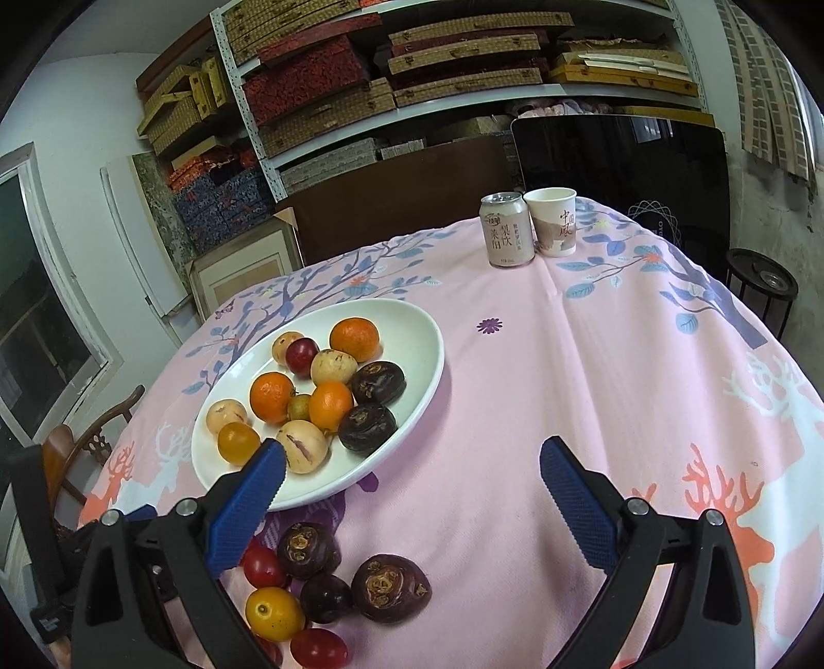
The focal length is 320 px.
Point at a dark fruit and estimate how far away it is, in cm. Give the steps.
Position in the image: (367, 426)
Endpoints: (346, 447), (386, 407)
Apparent span = √((386 − 346)² + (447 − 407)²) = 57 px
True span ≈ 3.8 cm
Distance = focal length × true span ÷ apparent span = 320 × 3.8 ÷ 57 = 21.3 cm
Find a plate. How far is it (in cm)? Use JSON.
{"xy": [410, 335], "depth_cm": 29.8}
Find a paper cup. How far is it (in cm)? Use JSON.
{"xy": [550, 205], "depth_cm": 33.5}
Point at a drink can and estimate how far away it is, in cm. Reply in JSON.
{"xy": [504, 214], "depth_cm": 34.9}
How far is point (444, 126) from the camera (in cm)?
97.6
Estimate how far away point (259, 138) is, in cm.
92.7
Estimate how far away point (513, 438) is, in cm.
20.3
